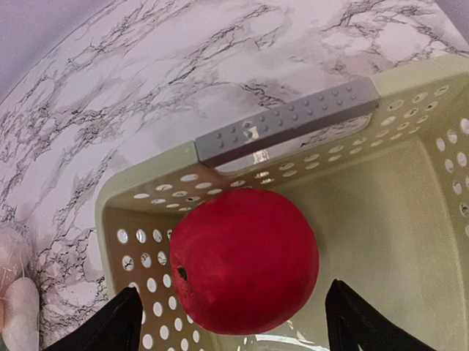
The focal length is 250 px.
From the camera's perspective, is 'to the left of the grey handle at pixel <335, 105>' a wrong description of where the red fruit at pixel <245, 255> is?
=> no
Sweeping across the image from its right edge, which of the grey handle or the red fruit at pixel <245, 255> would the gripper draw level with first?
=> the grey handle
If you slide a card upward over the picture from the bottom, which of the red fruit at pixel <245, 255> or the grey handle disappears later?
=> the grey handle
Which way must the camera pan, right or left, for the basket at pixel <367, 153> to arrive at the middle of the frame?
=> right
